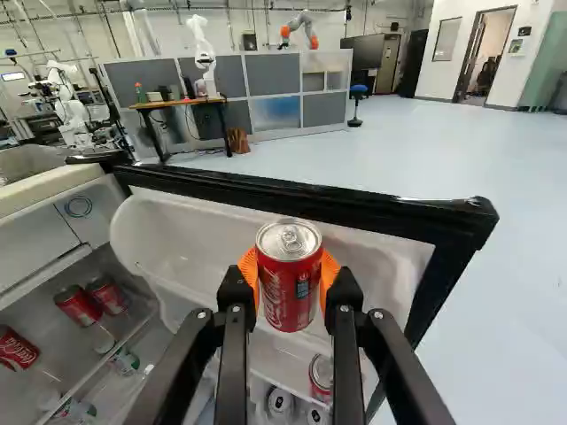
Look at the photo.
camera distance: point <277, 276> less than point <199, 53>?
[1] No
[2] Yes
[2]
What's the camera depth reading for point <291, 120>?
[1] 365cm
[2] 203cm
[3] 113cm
[1]
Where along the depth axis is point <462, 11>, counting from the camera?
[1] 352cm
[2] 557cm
[2]
